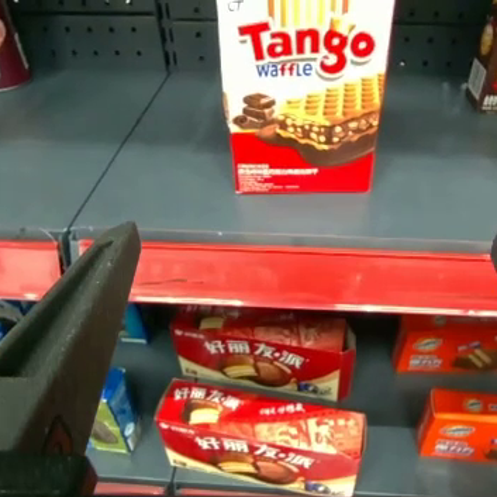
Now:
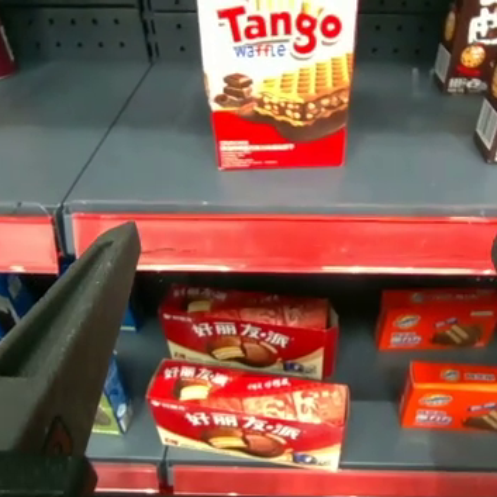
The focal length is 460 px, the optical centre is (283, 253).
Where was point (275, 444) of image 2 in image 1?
[287, 471]
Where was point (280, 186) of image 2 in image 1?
[302, 214]
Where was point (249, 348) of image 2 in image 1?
[263, 367]
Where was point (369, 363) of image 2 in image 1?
[387, 386]
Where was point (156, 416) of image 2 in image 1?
[165, 438]
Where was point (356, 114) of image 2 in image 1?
[385, 136]
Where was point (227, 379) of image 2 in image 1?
[239, 402]
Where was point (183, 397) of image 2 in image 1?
[193, 421]
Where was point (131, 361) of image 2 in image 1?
[140, 375]
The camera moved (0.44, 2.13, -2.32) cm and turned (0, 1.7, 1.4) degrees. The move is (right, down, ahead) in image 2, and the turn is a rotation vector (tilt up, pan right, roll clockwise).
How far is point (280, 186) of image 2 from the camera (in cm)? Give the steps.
Same point in image 1: (302, 214)
Lens distortion: small
Without the rotation = (302, 214) rotated by (0, -1.7, -1.4) degrees = (287, 214)
Disparity in y = 214 - 186 = 28 px
Pixels from centre = 214 - 253 = -39 px
Depth = (focal length * move down - pixels from centre * move ahead) / disparity = (460 * 2.13 - (-39) * (-2.32)) / 28 = (979.8 - 90.48) / 28 = 889.32 / 28 = 31.8 cm
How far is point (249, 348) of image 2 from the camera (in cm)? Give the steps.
Same point in image 1: (263, 367)
Lens distortion: small
Without the rotation = (263, 367) rotated by (0, -1.7, -1.4) degrees = (252, 368)
Disparity in y = 368 - 348 = 20 px
Pixels from centre = 368 - 253 = 115 px
Depth = (focal length * move down - pixels from centre * move ahead) / disparity = (460 * 2.13 - 115 * (-2.32)) / 20 = (979.8 - (-266.8)) / 20 = 1246.6 / 20 = 62.3 cm
